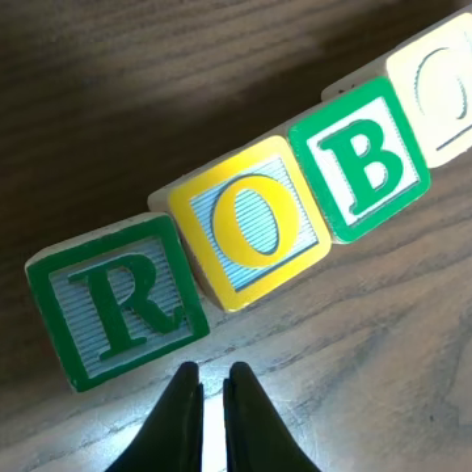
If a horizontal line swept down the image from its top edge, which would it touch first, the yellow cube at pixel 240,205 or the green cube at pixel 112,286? The yellow cube.
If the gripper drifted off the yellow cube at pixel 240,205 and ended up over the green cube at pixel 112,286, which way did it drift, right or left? Left.
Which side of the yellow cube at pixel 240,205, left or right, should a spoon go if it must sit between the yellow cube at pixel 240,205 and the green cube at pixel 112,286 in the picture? Left.
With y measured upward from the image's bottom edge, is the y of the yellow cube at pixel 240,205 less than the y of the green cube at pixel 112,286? No.
